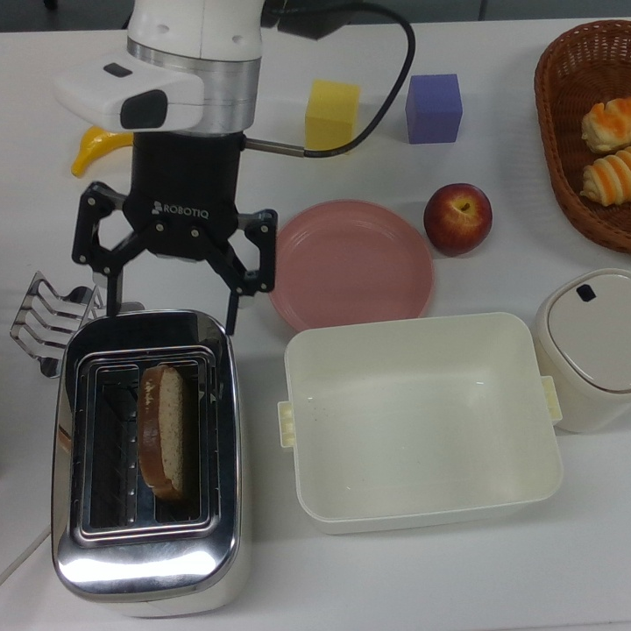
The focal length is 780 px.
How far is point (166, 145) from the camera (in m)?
0.515
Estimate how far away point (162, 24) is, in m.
0.476
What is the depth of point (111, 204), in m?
0.569
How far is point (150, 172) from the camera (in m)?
0.528
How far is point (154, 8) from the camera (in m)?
0.477
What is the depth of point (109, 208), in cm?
57.1
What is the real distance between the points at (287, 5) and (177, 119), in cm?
13.9
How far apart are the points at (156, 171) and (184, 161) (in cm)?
2.1
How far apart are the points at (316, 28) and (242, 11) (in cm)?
11.9
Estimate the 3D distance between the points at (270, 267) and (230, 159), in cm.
8.8
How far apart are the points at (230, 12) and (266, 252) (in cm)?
17.2
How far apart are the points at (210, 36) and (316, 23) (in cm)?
13.0
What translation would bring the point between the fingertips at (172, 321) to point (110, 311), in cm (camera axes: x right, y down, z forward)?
-4.4, -0.8, -1.6
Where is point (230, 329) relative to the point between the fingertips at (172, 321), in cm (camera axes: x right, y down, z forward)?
4.8, 0.6, -1.0
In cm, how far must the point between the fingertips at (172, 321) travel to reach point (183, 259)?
6.1
